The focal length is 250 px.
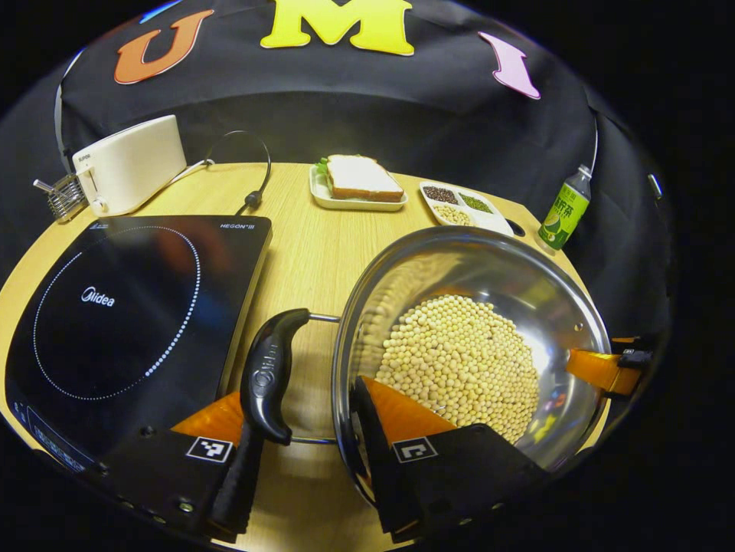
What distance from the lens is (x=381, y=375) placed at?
17.1 cm

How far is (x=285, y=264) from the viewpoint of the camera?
235mm

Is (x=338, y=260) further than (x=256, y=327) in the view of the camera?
Yes

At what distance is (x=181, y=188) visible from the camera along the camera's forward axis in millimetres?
319

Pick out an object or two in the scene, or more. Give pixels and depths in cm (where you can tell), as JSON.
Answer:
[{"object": "black induction cooktop", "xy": [123, 307], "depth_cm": 10.9}, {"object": "wooden table", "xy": [307, 245], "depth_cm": 26.0}, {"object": "sandwich plate", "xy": [360, 185], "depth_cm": 31.4}, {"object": "steel pot", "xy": [521, 276], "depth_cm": 21.6}, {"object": "white toaster", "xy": [127, 165], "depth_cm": 19.0}, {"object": "green bottle", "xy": [563, 207]}]

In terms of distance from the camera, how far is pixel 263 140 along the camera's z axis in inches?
17.37

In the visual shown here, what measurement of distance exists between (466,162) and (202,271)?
0.642m

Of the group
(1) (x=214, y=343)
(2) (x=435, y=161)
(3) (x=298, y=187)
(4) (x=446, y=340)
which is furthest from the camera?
(2) (x=435, y=161)

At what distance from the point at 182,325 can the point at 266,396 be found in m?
0.083

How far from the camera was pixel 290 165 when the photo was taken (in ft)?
1.385

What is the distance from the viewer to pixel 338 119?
17.19 inches

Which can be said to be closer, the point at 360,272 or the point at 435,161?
the point at 360,272

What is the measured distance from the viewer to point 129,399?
7.2 cm

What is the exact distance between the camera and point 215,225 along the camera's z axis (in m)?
0.189

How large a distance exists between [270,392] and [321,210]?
27.6 centimetres

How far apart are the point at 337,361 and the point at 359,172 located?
12.89 inches

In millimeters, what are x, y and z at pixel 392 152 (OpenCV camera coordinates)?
(73, -328, 514)

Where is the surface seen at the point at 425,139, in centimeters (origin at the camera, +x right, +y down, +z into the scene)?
(15.7, -36.5, 49.5)
